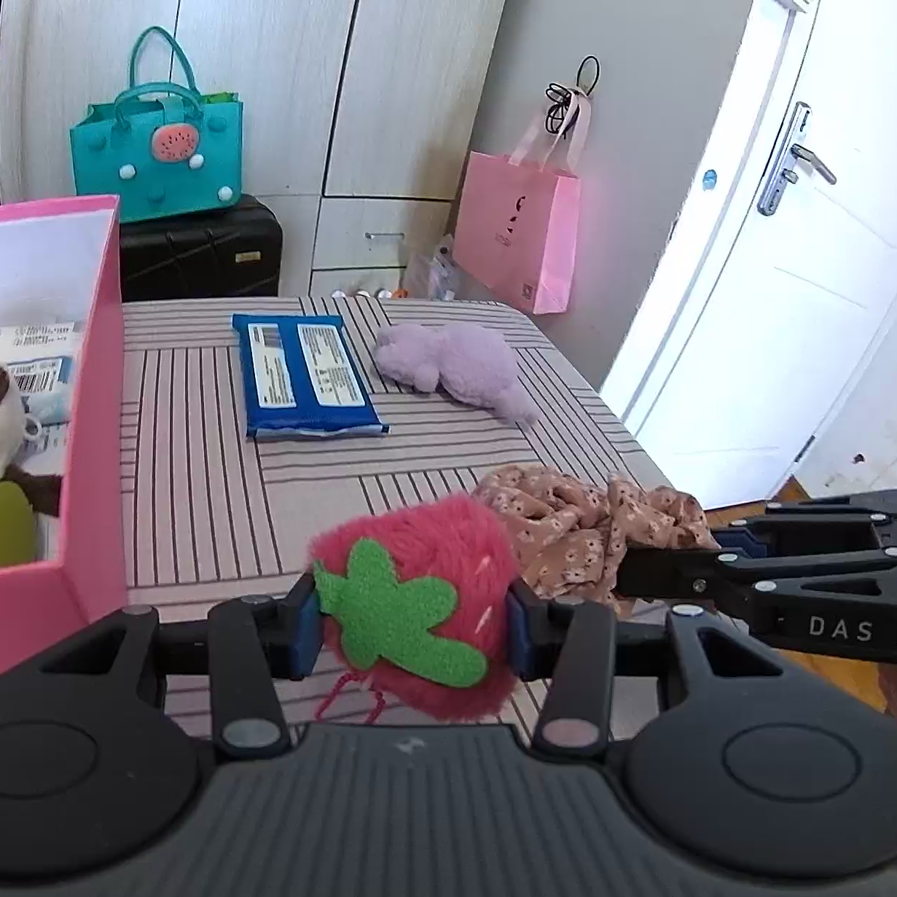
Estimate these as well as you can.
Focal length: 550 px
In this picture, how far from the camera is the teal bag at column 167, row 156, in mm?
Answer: It's about 733 mm away.
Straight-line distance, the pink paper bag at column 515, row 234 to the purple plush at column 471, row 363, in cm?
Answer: 69.3 cm
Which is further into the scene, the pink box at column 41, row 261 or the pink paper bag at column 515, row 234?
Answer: The pink paper bag sits farther back.
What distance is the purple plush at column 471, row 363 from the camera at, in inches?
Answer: Maybe 14.7 in.
